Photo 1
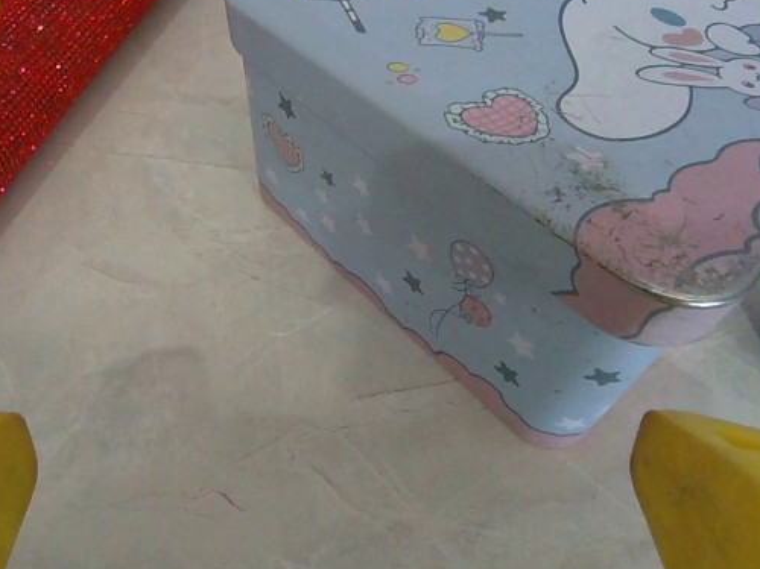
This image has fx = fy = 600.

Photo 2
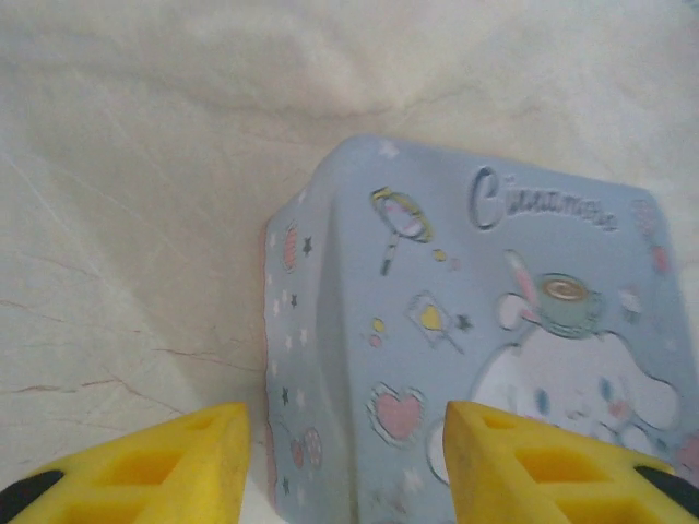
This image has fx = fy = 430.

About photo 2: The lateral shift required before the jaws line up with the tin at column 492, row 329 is five centimetres to the right.
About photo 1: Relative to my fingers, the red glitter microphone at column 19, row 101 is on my left.
